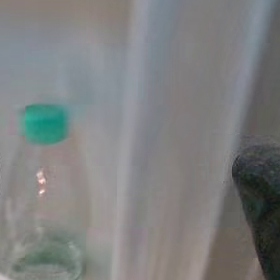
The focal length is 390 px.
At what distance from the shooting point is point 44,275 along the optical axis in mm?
266

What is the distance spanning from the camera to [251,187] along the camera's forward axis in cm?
9.4

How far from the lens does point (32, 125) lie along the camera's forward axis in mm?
225

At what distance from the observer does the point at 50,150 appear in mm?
246

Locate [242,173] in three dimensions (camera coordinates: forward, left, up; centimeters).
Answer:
(9.9, -2.4, -0.8)

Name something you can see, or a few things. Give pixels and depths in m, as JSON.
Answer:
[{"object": "bottle", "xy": [39, 207], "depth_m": 0.259}]

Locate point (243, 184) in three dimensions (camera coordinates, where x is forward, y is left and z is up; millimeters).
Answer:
(98, -24, -11)

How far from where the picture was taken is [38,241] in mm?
269

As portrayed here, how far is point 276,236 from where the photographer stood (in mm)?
85

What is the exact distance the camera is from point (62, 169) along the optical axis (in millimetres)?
252

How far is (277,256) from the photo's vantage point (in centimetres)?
8.5
